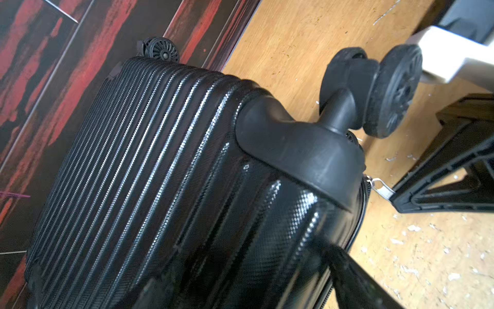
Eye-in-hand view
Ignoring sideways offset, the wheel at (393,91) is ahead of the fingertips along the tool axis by 18 millimeters.
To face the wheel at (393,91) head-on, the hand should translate 64 millimeters to the right and 77 millimeters up.
